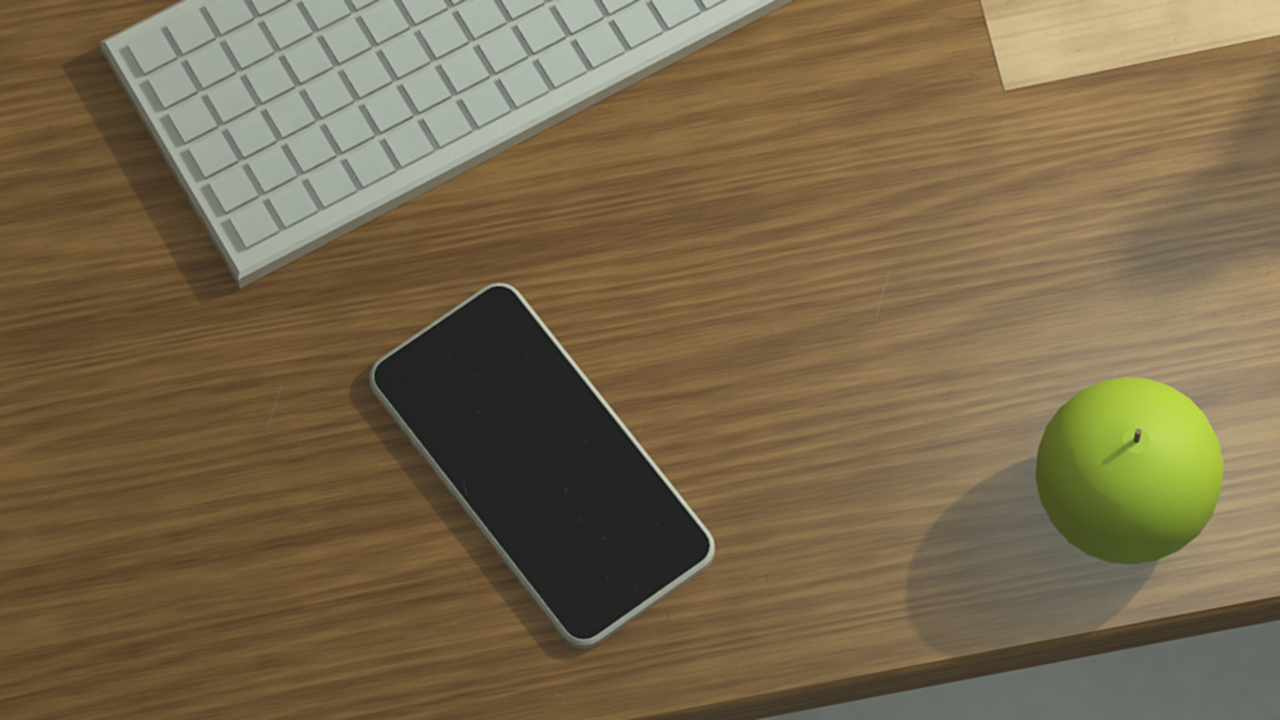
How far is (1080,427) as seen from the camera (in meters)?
2.030

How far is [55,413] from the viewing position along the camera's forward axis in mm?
2108

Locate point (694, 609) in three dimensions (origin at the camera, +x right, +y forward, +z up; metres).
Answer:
(0.023, 2.072, -0.105)

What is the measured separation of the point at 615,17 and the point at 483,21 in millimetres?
58

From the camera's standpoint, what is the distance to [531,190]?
2.144m

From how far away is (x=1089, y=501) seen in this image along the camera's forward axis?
2023 mm

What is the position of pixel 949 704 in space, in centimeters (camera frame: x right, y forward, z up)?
(16.9, 268.5, -18.8)

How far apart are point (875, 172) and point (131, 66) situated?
328 millimetres

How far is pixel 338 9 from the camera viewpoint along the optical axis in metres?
2.158

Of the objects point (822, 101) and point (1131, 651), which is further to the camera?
point (1131, 651)

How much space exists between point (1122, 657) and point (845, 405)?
0.631 m

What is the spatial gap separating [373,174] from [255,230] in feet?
0.186

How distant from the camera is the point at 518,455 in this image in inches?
82.27

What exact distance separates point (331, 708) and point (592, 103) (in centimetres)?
29.6

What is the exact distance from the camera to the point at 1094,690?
2.687 m

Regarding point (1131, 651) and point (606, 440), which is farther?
point (1131, 651)

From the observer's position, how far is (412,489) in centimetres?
209.3

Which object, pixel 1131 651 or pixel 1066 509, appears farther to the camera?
pixel 1131 651

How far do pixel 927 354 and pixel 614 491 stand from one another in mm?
149

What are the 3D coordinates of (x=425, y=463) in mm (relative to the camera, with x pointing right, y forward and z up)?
(-91, 2097, -44)

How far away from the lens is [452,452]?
2.090m
